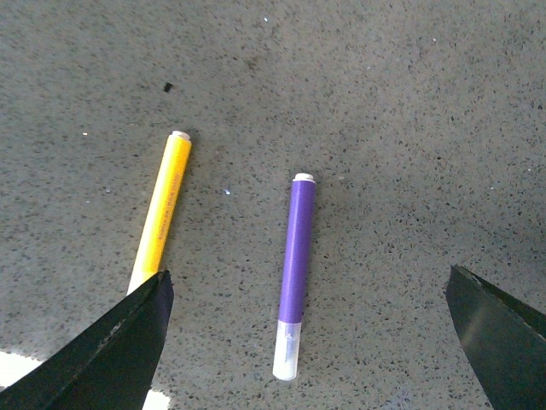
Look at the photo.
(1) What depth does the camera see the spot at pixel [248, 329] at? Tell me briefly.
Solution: 0.23 m, roughly.
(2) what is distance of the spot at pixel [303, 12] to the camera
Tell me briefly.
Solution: The camera is 0.26 m from the spot at pixel [303, 12].
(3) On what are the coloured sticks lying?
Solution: On a speckled grey surface
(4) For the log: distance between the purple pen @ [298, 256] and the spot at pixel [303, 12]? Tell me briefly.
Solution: Best guess: 0.18 m.
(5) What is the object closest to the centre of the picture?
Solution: It is a slender purple stick, resembling a pen or marker, with a white end.
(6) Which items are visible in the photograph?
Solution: Two pen-like sticks, dark gripper fingers, speckled grey surface
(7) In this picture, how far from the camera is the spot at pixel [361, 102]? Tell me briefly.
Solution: It's about 0.24 m away.
